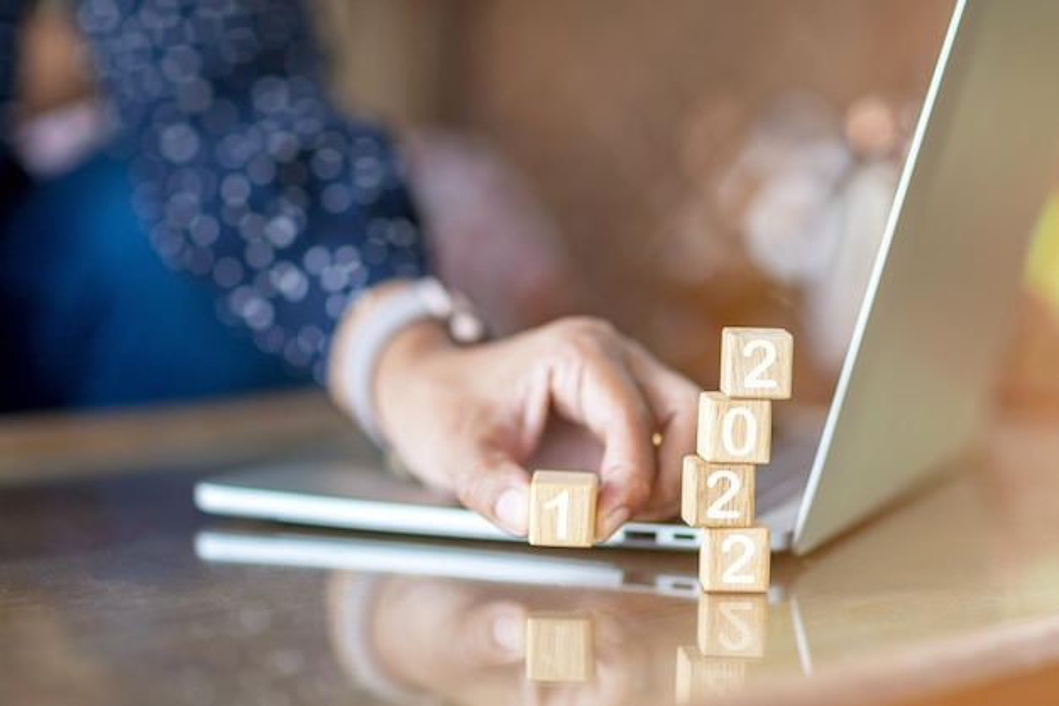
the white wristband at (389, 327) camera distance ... 33.9 in
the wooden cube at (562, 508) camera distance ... 25.5 in
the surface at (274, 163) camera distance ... 39.2 in
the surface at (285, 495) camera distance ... 30.2 in
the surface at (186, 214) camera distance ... 40.9 in
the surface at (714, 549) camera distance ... 25.4 in
